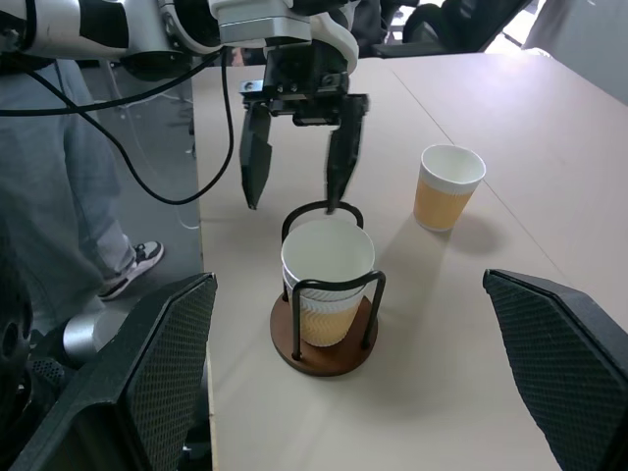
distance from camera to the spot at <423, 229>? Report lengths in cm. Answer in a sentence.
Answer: In this image, the depth of the spot at <423, 229> is roughly 48.8 centimeters.
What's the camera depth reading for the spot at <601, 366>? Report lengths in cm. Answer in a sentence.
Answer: Measured from the camera, the spot at <601, 366> is 6.4 centimeters away.
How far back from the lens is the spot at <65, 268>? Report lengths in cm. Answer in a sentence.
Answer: From where the picture was taken, the spot at <65, 268> is about 83.7 centimeters away.
